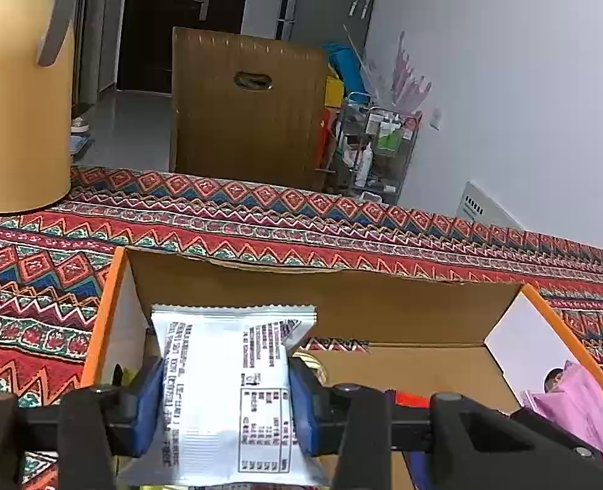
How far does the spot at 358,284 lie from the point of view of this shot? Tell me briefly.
Looks like 12.7 in.

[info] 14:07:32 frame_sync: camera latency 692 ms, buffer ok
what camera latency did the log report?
692 ms

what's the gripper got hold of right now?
it's holding a silvery-white packet with dark printing on it.

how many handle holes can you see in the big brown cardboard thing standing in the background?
there's one handle hole visible, near the top.

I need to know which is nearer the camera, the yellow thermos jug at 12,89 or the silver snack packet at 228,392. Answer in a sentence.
It's the silver snack packet.

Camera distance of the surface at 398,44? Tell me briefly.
About 89.4 in.

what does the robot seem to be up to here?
it seems to be moving a packet into or out of an open box on the table.

